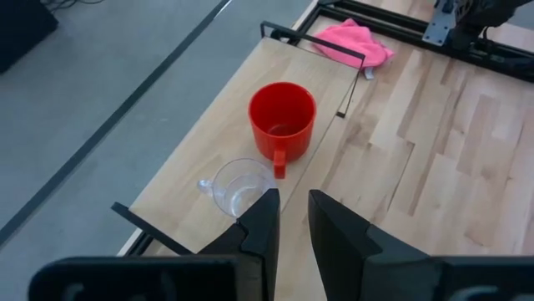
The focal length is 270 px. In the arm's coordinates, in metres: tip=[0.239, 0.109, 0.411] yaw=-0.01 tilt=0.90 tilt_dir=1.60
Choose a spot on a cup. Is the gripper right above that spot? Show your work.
Cup: at (244, 180)
Going straight down, the gripper lands at: (288, 289)
Error right in the picture ≈ -0.059 m
Error up in the picture ≈ 0.129 m
Picture right, in the arm's axes = (cos(yaw), sin(yaw)) = (cos(-0.01), sin(-0.01)) = (1.000, -0.010)
Picture up, in the arm's axes = (-sin(yaw), cos(yaw)) = (0.010, 1.000)
Move = error right × picture right + error up × picture up = -0.059 × (1.000, -0.010) + 0.129 × (0.010, 1.000) = (-0.058, 0.130) m
Goal = tip + move = (0.239, 0.109) + (-0.058, 0.130) = (0.181, 0.239) m
Distance to move = √((-0.058)² + 0.130²) = 0.142 m
Lined up (within 0.02 m)? 0.142 ≥ 0.02, so no
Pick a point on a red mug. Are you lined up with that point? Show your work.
Red mug: at (282, 103)
Going straight down, the gripper lands at: (288, 289)
Error right in the picture ≈ -0.001 m
Error up in the picture ≈ 0.221 m
Picture right, in the arm's axes = (cos(yaw), sin(yaw)) = (cos(-0.01), sin(-0.01)) = (1.000, -0.010)
Picture up, in the arm's axes = (-sin(yaw), cos(yaw)) = (0.010, 1.000)
Move = error right × picture right + error up × picture up = -0.001 × (1.000, -0.010) + 0.221 × (0.010, 1.000) = (0.001, 0.221) m
Goal = tip + move = (0.239, 0.109) + (0.001, 0.221) = (0.240, 0.330) m
Distance to move = √(0.001² + 0.221²) = 0.221 m
Lined up (within 0.02 m)? 0.221 ≥ 0.02, so no
